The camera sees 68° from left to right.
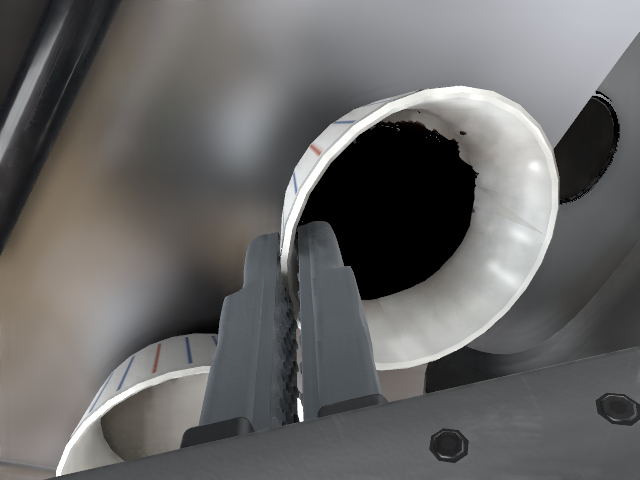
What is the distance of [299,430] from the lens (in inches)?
2.62

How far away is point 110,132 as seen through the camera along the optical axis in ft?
0.520

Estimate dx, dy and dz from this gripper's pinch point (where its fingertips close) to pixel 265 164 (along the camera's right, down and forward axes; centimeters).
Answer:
(-1.3, -3.3, 2.6)

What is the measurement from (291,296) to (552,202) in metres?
0.089

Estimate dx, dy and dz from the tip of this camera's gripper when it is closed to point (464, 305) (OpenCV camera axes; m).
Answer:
(0.061, 0.020, 0.020)

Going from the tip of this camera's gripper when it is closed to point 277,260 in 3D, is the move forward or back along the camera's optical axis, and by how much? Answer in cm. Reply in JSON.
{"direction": "back", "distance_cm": 1.9}

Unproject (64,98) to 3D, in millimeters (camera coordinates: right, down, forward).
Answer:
(-74, -41, 138)

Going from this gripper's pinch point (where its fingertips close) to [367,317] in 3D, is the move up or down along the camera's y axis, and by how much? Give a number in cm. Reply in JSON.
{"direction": "down", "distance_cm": 2.4}

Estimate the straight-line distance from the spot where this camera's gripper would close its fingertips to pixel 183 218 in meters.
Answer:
0.052

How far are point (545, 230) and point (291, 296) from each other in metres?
0.088

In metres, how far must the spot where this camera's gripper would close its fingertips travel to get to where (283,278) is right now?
0.024

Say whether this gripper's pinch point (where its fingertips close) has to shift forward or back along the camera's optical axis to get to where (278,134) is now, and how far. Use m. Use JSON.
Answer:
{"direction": "forward", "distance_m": 0.022}

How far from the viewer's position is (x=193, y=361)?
0.529 ft

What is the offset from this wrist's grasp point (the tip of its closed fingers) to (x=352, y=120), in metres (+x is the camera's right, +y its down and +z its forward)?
(0.016, -0.036, -0.028)

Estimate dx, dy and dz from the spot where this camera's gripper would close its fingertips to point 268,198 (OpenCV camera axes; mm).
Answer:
(-13, -21, 32)

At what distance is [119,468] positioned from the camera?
6.9 cm

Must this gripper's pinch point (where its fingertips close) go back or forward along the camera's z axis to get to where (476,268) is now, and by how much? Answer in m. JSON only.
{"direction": "forward", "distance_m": 0.023}

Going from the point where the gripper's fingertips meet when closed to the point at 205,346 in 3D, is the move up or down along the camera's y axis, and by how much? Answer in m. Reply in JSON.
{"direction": "down", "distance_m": 0.035}

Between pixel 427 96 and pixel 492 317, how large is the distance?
8.6cm

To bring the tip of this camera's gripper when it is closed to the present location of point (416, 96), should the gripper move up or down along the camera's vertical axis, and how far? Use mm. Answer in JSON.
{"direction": "up", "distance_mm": 41}
